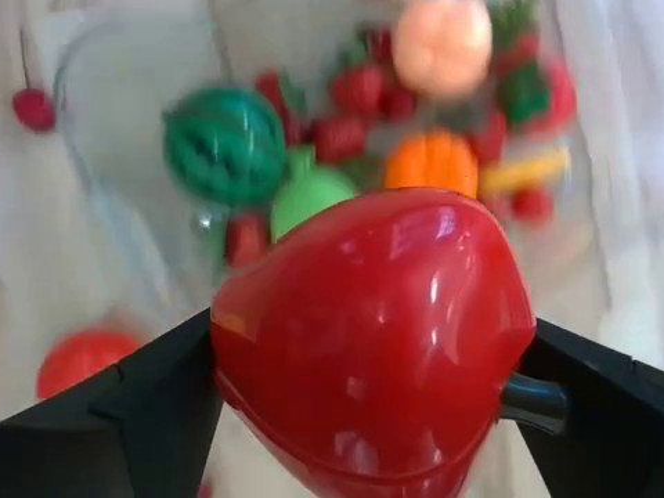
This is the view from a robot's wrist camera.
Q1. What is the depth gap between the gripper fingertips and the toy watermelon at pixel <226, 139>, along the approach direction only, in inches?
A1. approx. 4.4 in

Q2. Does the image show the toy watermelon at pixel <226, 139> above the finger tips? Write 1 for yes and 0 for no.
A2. 1

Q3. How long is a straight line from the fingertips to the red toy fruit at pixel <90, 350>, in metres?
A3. approx. 0.178 m

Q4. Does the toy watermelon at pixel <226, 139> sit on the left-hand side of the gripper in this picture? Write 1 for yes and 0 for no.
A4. 1

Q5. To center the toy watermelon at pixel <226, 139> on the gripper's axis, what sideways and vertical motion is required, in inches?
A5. left 2.3 in / up 1.2 in

